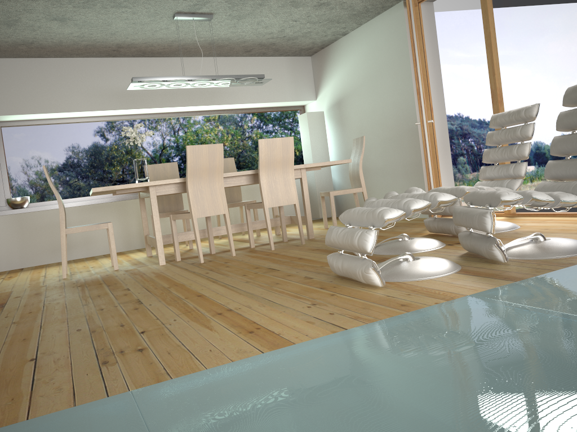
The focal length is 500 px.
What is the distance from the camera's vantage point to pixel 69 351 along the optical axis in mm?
2099

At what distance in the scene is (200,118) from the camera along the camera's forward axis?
7.22 m

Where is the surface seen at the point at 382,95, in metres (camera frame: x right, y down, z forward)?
(1.15, -1.29, 6.09)

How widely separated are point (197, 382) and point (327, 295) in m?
1.08

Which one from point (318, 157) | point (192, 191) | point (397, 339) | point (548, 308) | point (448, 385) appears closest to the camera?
point (448, 385)

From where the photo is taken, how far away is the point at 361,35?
6.33 metres

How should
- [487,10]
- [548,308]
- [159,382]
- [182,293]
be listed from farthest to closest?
[487,10] → [182,293] → [548,308] → [159,382]

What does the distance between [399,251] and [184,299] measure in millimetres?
1511

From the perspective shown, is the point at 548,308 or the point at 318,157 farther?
the point at 318,157

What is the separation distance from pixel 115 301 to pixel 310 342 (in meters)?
1.71

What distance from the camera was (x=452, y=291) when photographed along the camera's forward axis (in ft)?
7.50

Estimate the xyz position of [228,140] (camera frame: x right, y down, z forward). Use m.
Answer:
(-0.89, -0.90, 7.39)

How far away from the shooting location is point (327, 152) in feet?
23.4

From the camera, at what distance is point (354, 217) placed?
282 centimetres

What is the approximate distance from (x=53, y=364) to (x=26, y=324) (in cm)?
94

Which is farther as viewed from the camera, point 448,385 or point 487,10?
point 487,10

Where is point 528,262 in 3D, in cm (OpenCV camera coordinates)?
(129, 33, 268)

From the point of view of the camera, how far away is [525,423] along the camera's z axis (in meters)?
1.08

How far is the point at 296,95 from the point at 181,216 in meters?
3.57

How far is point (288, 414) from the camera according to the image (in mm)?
1266

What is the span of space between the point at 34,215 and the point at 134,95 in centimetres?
191

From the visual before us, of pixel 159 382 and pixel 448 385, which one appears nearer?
pixel 448 385

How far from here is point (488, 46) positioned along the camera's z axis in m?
4.76
